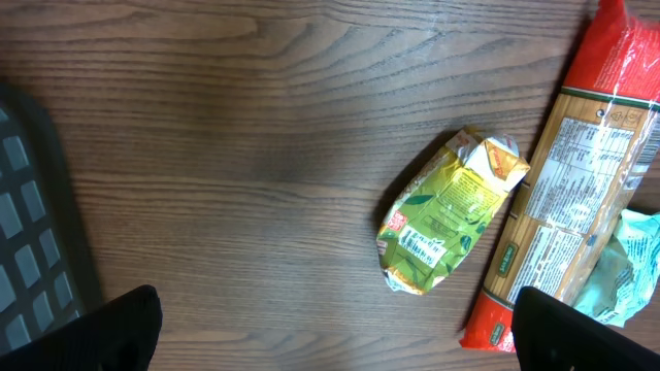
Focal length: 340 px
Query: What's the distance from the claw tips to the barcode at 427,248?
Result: About 185 millimeters.
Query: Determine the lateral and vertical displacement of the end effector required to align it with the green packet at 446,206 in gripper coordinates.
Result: The gripper should go 83 millimeters to the right and 48 millimeters down.
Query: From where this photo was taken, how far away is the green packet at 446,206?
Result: The depth is 242 millimeters.
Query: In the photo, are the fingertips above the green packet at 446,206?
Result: No.
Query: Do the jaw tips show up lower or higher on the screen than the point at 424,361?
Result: In the picture, the jaw tips appear higher than the point at 424,361.
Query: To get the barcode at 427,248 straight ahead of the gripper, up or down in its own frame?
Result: To aim directly at the barcode at 427,248, the end effector must shift, in its own frame, down.
